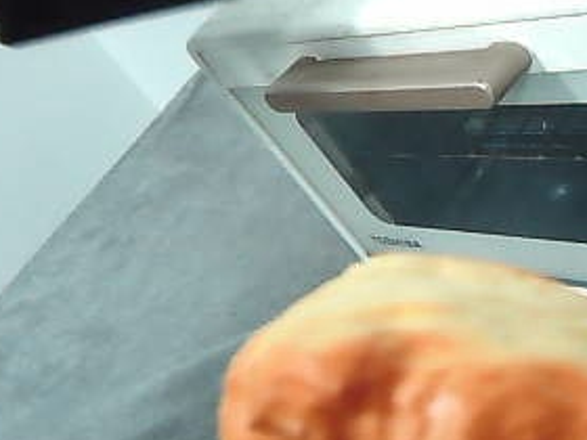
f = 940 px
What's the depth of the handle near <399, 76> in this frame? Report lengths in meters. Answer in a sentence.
The camera is separated from the handle near <399, 76> by 0.384 m.
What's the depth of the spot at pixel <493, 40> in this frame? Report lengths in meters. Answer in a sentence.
The camera is separated from the spot at pixel <493, 40> by 0.357 m.
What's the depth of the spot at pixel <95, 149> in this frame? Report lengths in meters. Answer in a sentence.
The camera is separated from the spot at pixel <95, 149> by 1.605 m.
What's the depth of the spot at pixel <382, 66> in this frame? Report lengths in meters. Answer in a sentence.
The camera is separated from the spot at pixel <382, 66> by 0.399 m.
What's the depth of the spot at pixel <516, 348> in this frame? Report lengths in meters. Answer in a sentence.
The camera is separated from the spot at pixel <516, 348> by 0.083 m.
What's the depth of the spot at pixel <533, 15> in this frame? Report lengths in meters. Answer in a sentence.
The camera is separated from the spot at pixel <533, 15> by 0.337 m.
